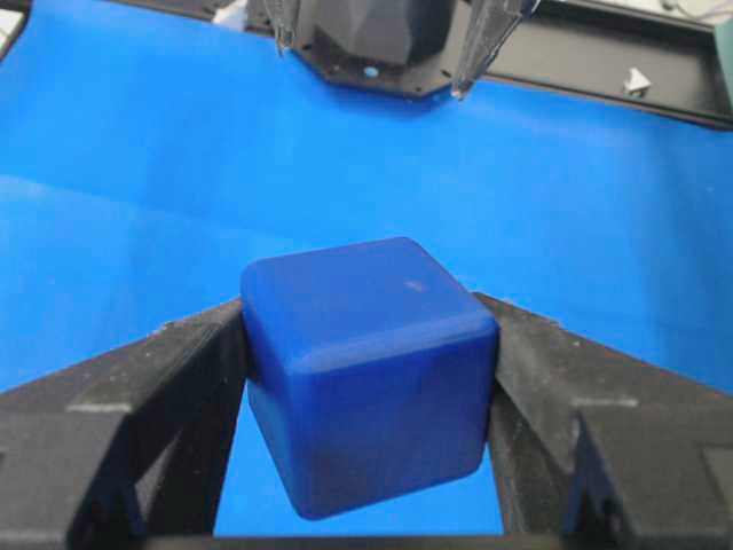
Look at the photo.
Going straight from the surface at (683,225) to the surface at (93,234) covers 0.468 m.
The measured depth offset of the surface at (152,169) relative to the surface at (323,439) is 0.434 m.
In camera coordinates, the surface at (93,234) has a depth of 0.519 m.
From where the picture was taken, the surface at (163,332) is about 0.126 m away.
